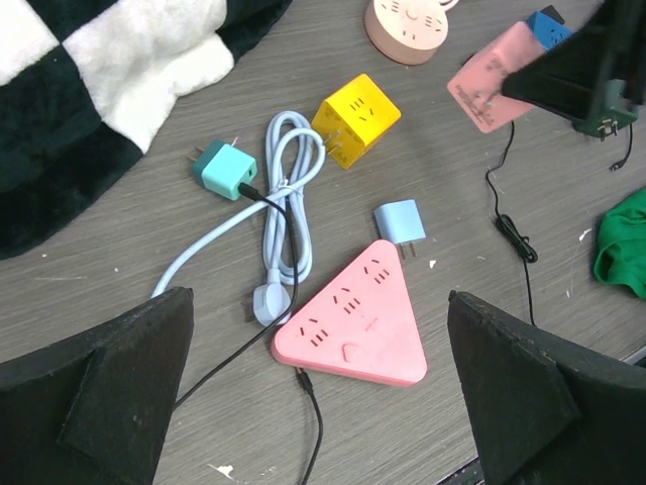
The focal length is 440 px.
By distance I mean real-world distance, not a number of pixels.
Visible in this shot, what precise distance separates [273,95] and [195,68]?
0.09 metres

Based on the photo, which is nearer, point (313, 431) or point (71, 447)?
point (71, 447)

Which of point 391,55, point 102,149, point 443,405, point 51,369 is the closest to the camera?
point 51,369

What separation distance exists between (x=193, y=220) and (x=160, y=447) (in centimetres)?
29.8

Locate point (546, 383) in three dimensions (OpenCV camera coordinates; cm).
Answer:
(4.2, 2.7, 8.1)

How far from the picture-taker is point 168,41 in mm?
360

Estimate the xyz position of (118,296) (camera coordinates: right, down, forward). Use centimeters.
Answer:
(-17.0, 4.5, 36.3)

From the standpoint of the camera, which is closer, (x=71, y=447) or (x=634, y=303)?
(x=71, y=447)

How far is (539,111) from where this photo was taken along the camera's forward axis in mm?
586

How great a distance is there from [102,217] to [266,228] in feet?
0.47

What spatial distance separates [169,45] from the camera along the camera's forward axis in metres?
0.37

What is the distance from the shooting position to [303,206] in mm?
414

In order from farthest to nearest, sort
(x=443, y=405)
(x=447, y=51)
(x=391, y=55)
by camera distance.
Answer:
(x=447, y=51), (x=391, y=55), (x=443, y=405)

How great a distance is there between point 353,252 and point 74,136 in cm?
26.6

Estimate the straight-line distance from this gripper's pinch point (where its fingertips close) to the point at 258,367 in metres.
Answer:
0.26

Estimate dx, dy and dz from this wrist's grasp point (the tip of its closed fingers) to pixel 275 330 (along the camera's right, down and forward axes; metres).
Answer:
(-0.042, 0.061, 0.243)

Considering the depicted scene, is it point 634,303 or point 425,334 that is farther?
point 634,303

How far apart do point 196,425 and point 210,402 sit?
0.067 feet

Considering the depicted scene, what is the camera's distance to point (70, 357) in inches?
3.36

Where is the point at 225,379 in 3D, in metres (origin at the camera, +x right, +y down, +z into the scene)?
(-0.083, 0.117, 0.371)

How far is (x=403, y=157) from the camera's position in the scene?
19.45 inches

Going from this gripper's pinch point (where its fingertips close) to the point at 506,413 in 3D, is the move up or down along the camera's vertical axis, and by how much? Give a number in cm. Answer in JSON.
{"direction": "down", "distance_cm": 2.1}

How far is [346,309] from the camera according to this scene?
387 millimetres

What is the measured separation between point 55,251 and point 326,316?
23.2 cm

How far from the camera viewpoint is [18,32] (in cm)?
25.6

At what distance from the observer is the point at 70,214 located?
0.36 meters

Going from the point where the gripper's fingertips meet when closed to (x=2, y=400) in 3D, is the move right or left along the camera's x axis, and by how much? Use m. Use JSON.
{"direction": "left", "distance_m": 0.045}
